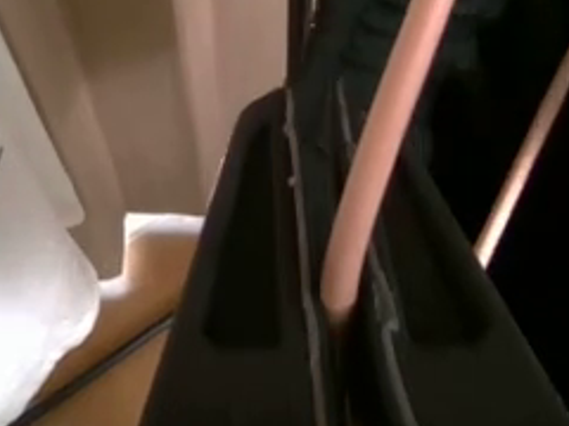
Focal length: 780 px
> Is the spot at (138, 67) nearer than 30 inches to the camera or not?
no
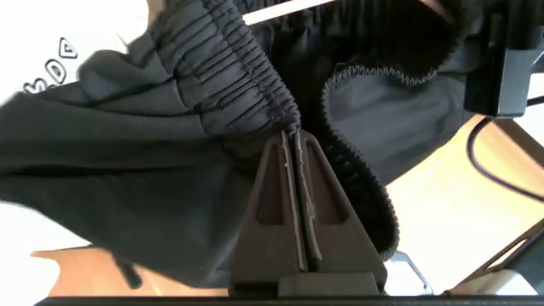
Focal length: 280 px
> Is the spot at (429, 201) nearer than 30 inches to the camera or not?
no
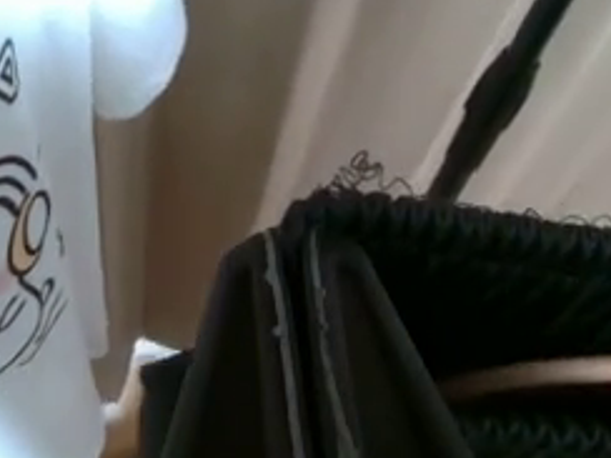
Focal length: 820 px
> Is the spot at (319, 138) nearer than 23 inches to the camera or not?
no
